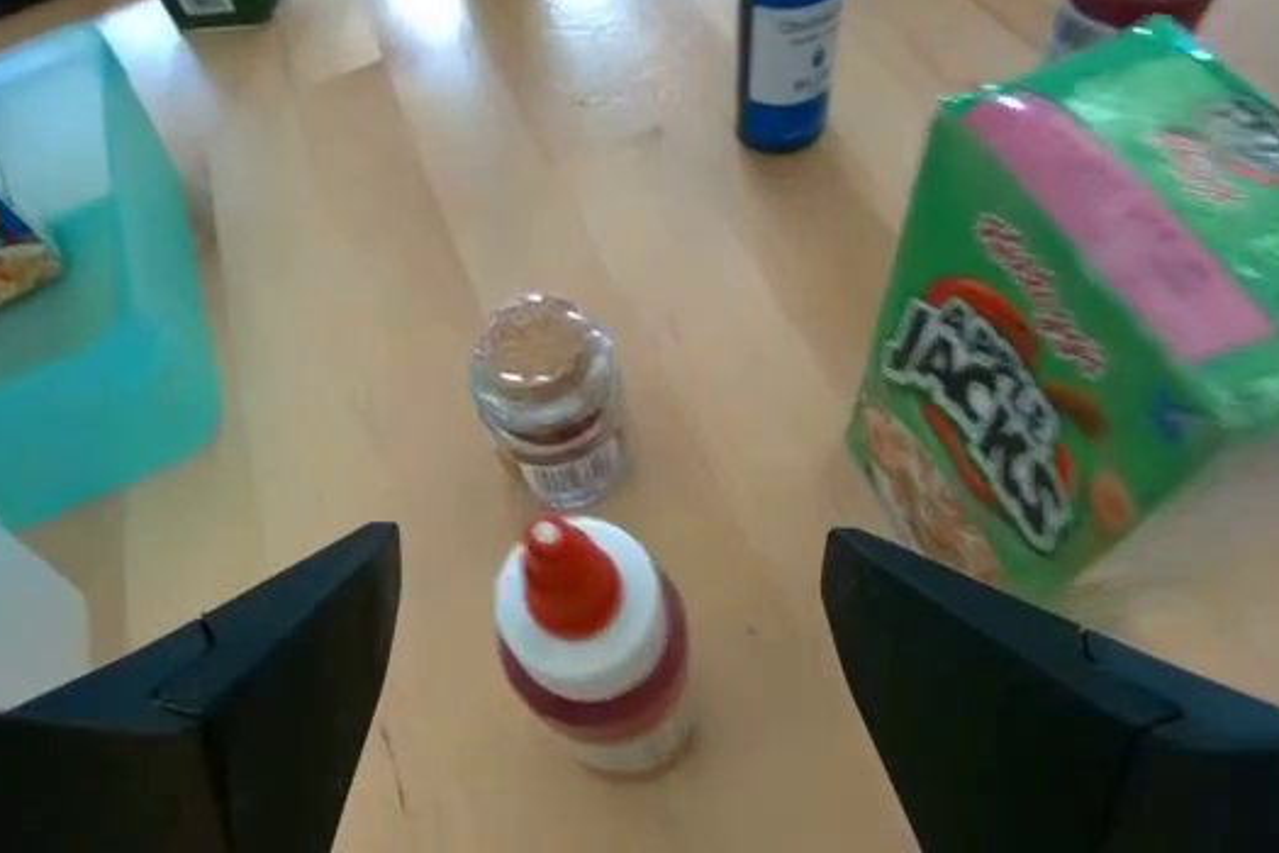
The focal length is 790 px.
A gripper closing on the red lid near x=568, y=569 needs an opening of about 0.5 in.
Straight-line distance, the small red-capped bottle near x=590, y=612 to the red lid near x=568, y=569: 0.4 in.
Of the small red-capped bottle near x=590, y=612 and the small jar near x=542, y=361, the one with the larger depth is the small jar.
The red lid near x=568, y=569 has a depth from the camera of 4.5 in.
